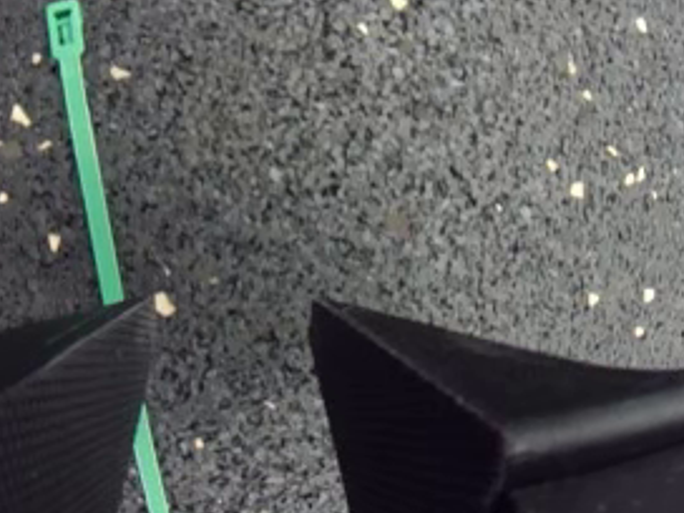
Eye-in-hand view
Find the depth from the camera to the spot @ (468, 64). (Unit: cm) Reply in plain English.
The spot @ (468, 64) sits about 14.0 centimeters away.
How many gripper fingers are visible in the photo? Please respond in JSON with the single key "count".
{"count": 2}
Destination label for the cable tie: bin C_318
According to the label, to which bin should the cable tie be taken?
The cable tie should be taken to bin C_318.
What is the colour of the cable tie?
Green.
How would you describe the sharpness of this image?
Slightly soft and low in resolution.
